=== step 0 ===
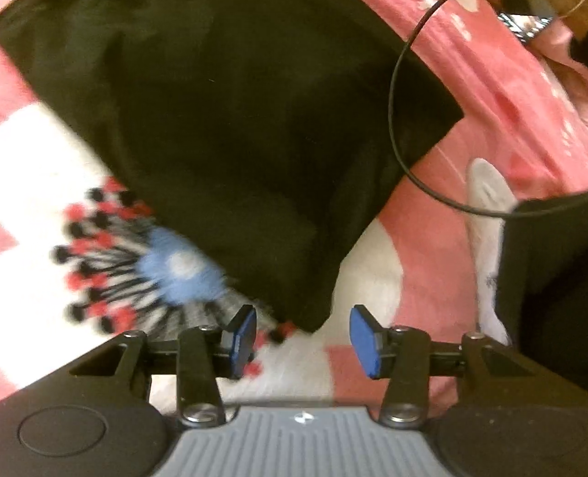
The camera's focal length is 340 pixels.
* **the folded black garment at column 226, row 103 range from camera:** 16.9 centimeters
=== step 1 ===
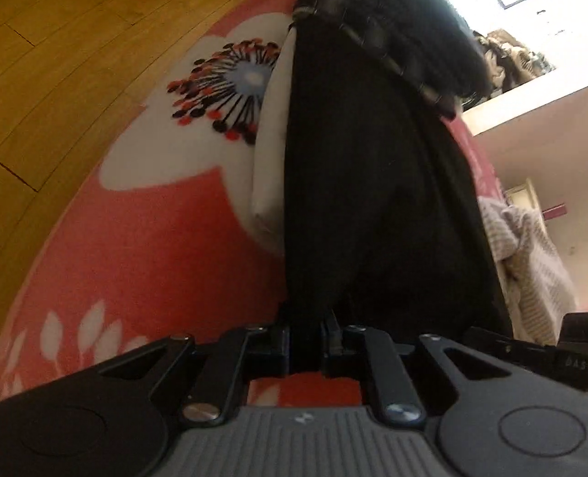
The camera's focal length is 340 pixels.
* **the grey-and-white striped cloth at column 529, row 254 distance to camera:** 56.2 centimeters
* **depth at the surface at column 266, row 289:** 17.1 centimeters
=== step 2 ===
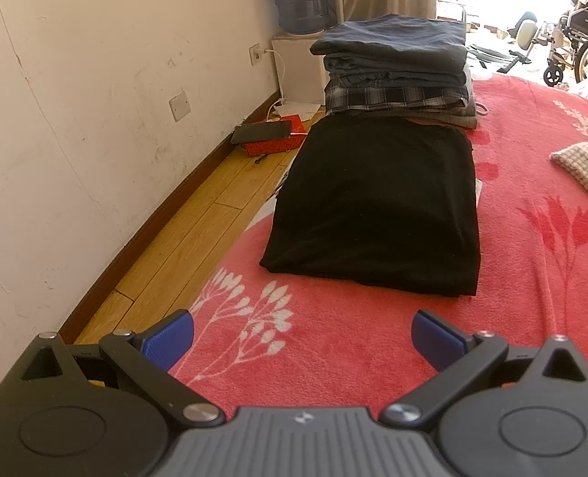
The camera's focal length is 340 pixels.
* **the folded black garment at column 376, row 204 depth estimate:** 34.3 centimeters
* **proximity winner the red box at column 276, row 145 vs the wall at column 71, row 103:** the wall
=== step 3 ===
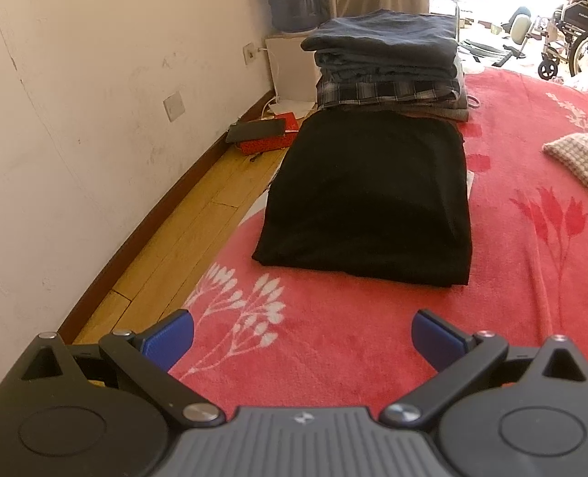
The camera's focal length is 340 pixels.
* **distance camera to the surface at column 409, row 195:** 33.3 centimeters
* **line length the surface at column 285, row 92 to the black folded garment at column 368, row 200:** 143.3 centimeters
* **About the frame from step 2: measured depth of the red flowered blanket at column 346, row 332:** 29.9 centimeters
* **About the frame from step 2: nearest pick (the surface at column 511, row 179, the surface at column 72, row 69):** the surface at column 511, row 179
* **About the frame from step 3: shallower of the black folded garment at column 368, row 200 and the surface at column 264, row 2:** the black folded garment at column 368, row 200
